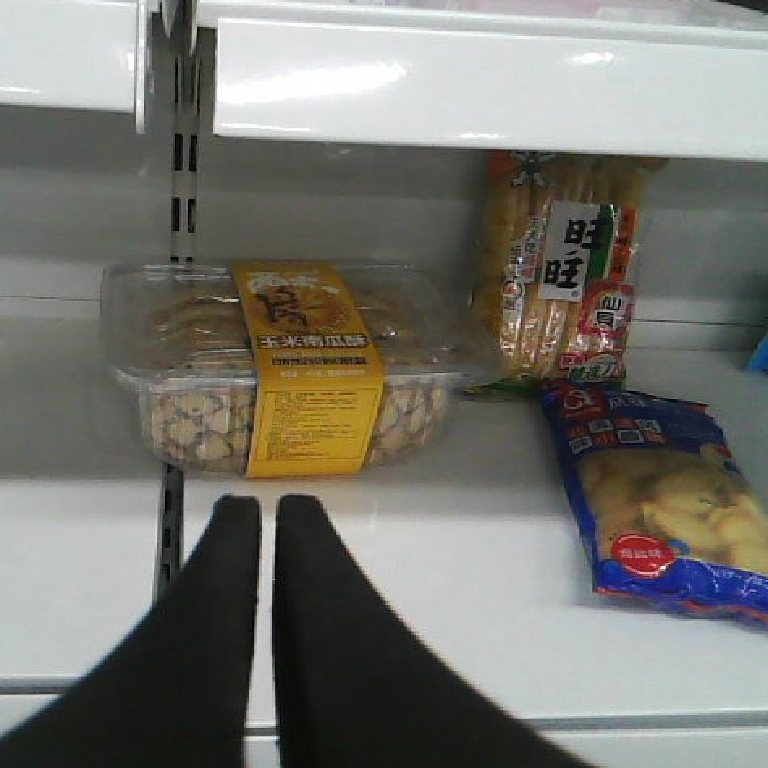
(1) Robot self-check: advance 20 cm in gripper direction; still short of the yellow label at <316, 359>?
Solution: yep
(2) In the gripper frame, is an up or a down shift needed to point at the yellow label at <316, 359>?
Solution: down
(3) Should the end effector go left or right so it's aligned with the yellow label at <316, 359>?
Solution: right
